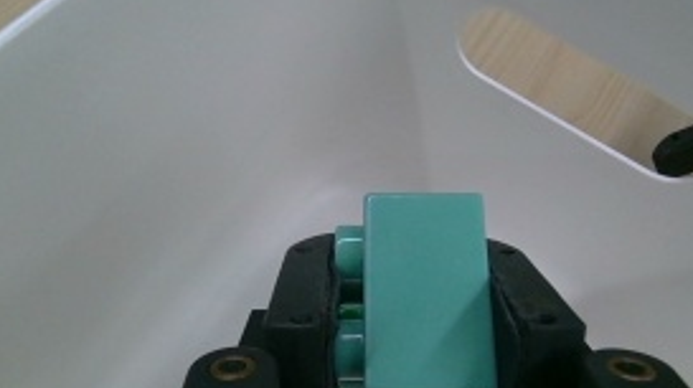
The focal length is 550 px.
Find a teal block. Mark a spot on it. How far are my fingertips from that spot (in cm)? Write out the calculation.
Where the fingertips would meet: pixel (402, 292), depth ≈ 11.4 cm
Teal block: pixel (427, 325), depth ≈ 9.2 cm
Forward = object depth - fingertip depth = 9.2 - 11.4 = -2.2 cm
Right of the fingertips ≈ 0.3 cm
Down from the fingertips ≈ 0.4 cm
Straight-line distance = sqrt(forward^2 + right^2 + down^2) = sqrt((-2.2)^2 + 0.3^2 + 0.4^2) = 2.3 cm
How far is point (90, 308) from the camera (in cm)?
16.0
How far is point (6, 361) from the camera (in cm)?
13.7
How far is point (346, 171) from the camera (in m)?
0.239
